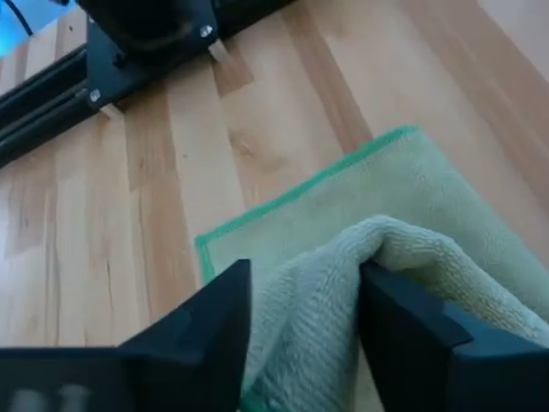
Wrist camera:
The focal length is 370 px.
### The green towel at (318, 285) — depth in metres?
0.097m

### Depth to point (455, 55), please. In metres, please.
0.219m

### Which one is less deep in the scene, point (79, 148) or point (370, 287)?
point (370, 287)

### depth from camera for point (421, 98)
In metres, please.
0.216m

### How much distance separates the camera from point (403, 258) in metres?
0.104m

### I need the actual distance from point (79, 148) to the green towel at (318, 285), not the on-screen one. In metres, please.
0.296m

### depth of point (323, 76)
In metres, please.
0.249m

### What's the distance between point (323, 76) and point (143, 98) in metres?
0.156m

